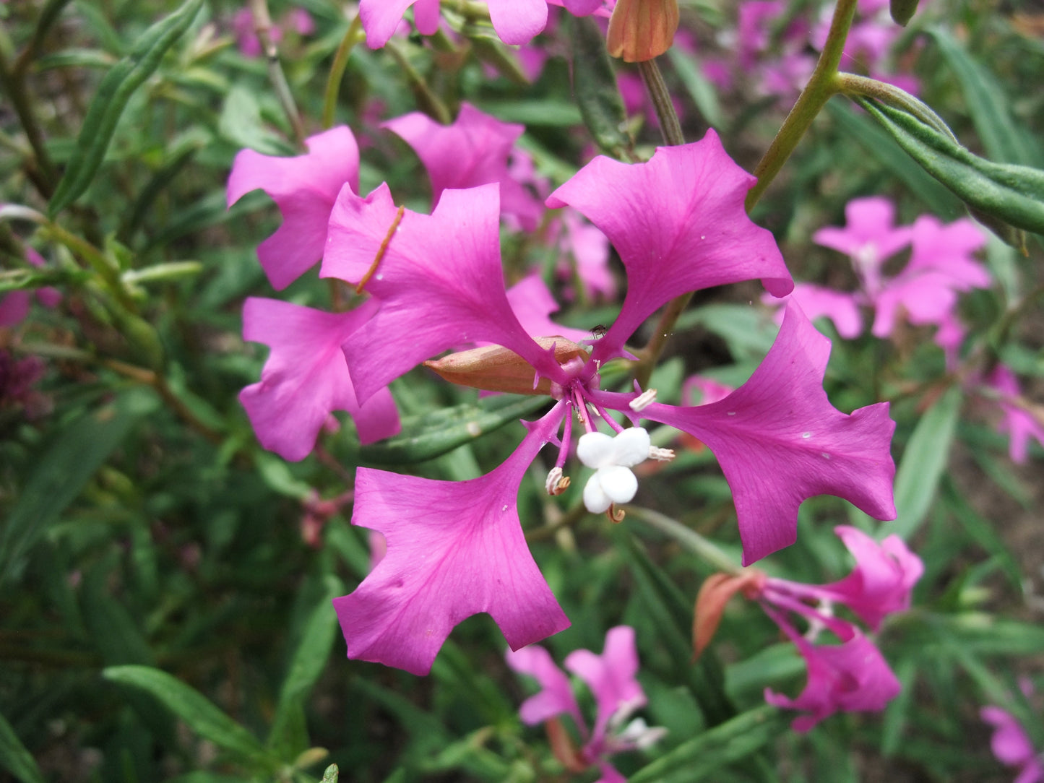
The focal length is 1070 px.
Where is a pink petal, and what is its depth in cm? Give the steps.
Location: (447, 562)
Opposite edges: (357, 658), (564, 405)
Apparent size = √((564 − 357)² + (658 − 405)²) = 327 px
Physical size ≈ 1.8 cm
Distance from the camera = focal length × physical size ÷ apparent size = 1070 × 1.8 ÷ 327 = 5.9 cm
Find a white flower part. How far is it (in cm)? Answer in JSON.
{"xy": [612, 466], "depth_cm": 6.1}
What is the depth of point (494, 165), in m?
0.075
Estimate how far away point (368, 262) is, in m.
0.059
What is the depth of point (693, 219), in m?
0.059
